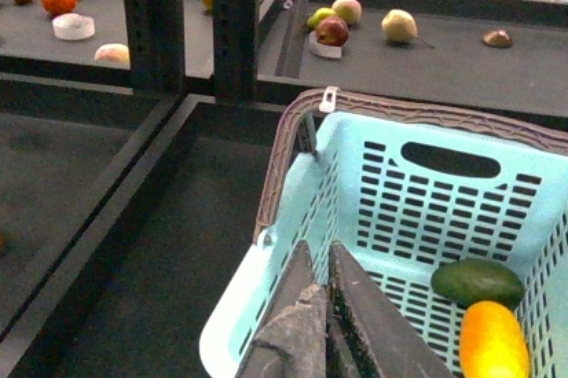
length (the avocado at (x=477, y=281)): 9.8 cm
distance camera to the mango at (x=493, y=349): 51.7 cm
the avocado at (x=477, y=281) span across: 4.7 cm
